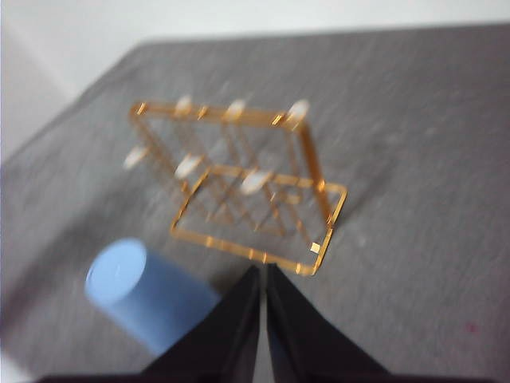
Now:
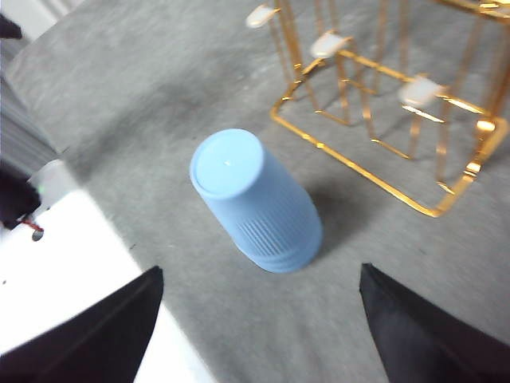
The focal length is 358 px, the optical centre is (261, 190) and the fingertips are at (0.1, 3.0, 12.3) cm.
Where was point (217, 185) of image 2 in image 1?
[109, 288]
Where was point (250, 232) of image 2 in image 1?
[157, 329]
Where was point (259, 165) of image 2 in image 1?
[144, 263]
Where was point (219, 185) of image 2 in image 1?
[111, 288]
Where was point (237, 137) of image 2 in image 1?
[125, 247]
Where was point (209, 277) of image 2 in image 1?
out of view
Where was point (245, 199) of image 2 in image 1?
[139, 296]
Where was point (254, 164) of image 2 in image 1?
[141, 264]
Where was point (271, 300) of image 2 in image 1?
out of view
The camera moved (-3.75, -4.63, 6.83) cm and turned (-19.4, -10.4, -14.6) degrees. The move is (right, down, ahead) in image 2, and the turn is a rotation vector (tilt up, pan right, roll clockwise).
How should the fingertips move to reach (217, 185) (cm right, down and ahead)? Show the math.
Match in image 1: (109, 288)
Lens distortion: small
With the camera's turn undone = (109, 288) rotated by (19.4, 10.4, 14.6) degrees = (180, 133)
Disparity in y = 133 - 185 = -52 px
Pixels from centre = 133 - 190 = -57 px
Depth = (focal length × move down - pixels from centre × move ahead) / disparity = (358 × (-4.63) - (-57) × 6.83) / (-52) = (-1657.54 - (-389.31)) / (-52) = -1268.23 / (-52) = 24.4 cm
Right of the camera = (x - centre x) × depth / focal length = (217 - 261) × 24.4 / 358 = -3.0 cm
Down from the camera = (y - centre y) × depth / focal length = (185 - 190) × 24.4 / 358 = -0.3 cm
From the fingertips = (right, down, depth) - fingertips = (-3.0, -0.3, 24.4) - (0.1, 3.0, 12.3) = (-3.1, -3.3, 12.1) cm
Would closing now pinch that exact spot? no
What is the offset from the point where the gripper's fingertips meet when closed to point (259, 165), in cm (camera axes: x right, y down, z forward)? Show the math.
Match in image 1: (144, 263)
Lens distortion: small
With the camera's turn undone = (144, 263) rotated by (19.4, 10.4, 14.6) degrees = (214, 118)
Disparity in y = 118 - 165 = -47 px
Pixels from centre = 118 - 190 = -72 px
Depth = (focal length × move down - pixels from centre × move ahead) / disparity = (358 × (-4.63) - (-72) × 6.83) / (-47) = (-1657.54 - (-491.76)) / (-47) = -1165.78 / (-47) = 24.8 cm
Right of the camera = (x - centre x) × depth / focal length = (259 - 261) × 24.8 / 358 = -0.1 cm
Down from the camera = (y - centre y) × depth / focal length = (165 - 190) × 24.8 / 358 = -1.7 cm
From the fingertips = (right, down, depth) - fingertips = (-0.1, -1.7, 24.8) - (0.1, 3.0, 12.3) = (-0.2, -4.7, 12.5) cm
Would closing now pinch that exact spot? no
